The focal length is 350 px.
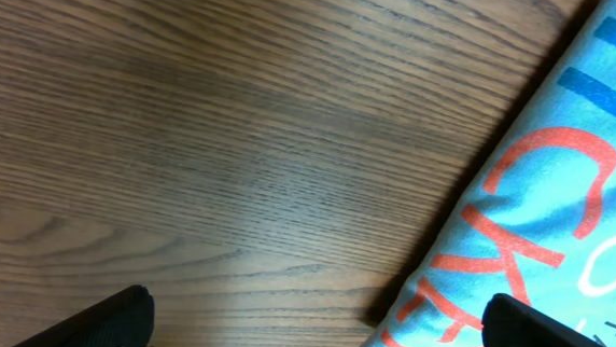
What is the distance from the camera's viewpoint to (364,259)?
20.0cm

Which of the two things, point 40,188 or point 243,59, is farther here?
point 40,188

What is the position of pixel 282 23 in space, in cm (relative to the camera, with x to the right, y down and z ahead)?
(-1.0, -6.1, 14.4)

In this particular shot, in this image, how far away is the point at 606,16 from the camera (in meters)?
0.137

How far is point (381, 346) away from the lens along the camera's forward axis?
0.676ft

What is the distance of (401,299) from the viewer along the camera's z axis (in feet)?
0.661

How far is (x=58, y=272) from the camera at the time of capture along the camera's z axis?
200mm

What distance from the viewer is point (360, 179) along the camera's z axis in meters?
0.177

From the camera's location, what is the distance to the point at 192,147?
16.8 cm

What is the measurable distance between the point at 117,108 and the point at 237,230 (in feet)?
0.267

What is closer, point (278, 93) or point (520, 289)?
point (278, 93)

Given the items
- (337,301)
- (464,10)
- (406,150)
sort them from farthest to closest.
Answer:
(337,301) > (406,150) > (464,10)

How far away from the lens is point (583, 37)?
0.469 feet

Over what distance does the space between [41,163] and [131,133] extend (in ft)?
0.158

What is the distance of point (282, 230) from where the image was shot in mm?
190

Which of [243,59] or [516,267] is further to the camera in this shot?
[516,267]

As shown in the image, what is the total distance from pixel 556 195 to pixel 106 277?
9.55 inches

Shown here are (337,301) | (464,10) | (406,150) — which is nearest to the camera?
(464,10)

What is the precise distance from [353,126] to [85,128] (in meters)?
0.123

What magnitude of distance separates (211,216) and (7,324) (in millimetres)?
154

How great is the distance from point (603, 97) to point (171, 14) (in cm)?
18.2

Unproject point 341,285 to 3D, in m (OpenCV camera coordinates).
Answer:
(0.021, 0.067, 0.209)

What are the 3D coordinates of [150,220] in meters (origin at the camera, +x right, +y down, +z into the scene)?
(-0.083, 0.025, 0.186)
